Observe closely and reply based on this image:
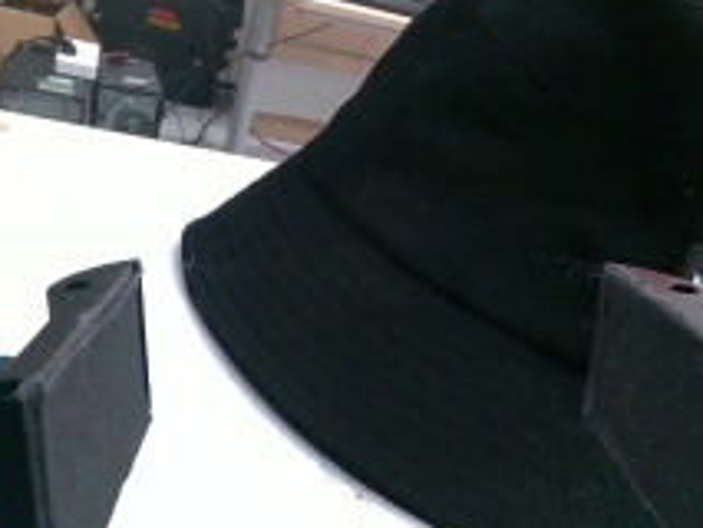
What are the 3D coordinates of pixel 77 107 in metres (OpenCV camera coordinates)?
(-0.559, -0.319, 1.427)

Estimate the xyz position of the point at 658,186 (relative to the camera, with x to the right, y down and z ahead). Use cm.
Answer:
(9.4, -2.4, 22.8)

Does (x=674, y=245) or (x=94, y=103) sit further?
(x=94, y=103)

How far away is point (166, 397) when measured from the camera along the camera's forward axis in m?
0.226

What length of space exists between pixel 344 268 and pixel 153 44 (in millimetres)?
2715

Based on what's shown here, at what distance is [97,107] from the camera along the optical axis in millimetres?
1574

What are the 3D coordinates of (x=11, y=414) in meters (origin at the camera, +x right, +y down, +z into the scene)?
(-0.032, 0.014, 0.065)

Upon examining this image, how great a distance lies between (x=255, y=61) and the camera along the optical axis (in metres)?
1.838

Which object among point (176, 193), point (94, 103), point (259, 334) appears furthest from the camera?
point (94, 103)

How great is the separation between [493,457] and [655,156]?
106 mm

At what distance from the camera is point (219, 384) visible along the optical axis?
0.240 m

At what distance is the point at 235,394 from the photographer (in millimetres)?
238

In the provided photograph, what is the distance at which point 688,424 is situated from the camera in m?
0.084

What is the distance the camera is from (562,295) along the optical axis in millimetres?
236

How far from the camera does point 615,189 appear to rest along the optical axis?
234mm

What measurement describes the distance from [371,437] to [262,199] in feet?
0.373

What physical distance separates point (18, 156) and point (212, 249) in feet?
0.467

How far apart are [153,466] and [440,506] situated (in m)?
0.084

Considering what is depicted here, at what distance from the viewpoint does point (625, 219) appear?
0.232 metres

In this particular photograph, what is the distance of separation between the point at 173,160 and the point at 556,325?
0.851 ft

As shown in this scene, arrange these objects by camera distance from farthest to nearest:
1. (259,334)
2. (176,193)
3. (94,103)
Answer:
(94,103), (176,193), (259,334)

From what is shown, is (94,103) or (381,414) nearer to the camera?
(381,414)
